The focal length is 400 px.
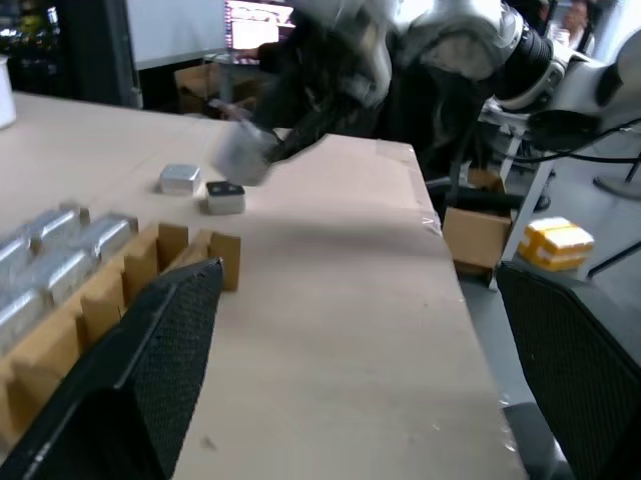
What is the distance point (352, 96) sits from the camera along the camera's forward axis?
0.876 feet

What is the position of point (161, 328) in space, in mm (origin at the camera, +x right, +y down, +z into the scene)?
(-27, 15, 68)

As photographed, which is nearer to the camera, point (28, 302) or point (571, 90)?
point (28, 302)

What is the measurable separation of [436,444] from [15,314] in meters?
0.243

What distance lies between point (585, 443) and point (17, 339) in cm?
25.7

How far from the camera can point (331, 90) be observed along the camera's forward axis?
26.9cm

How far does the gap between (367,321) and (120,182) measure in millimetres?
336

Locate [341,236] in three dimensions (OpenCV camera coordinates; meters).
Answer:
(0.021, -0.006, 0.398)

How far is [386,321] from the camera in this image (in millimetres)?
297

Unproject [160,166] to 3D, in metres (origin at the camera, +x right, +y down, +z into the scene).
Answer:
(-0.205, -0.098, 0.506)

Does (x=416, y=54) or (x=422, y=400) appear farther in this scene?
(x=416, y=54)

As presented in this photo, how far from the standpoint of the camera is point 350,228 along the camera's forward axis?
412mm

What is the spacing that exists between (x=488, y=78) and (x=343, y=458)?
314mm

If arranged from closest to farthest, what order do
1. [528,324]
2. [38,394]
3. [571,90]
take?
1. [528,324]
2. [38,394]
3. [571,90]

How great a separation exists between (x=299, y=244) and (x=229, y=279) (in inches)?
3.47

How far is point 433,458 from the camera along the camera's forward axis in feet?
0.679

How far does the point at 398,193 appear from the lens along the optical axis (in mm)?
503

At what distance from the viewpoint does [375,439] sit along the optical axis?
0.213m

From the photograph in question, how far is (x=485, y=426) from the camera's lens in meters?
0.226

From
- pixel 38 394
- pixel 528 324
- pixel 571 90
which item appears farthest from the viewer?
pixel 571 90

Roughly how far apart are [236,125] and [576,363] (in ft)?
0.895

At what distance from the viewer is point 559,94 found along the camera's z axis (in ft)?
1.093
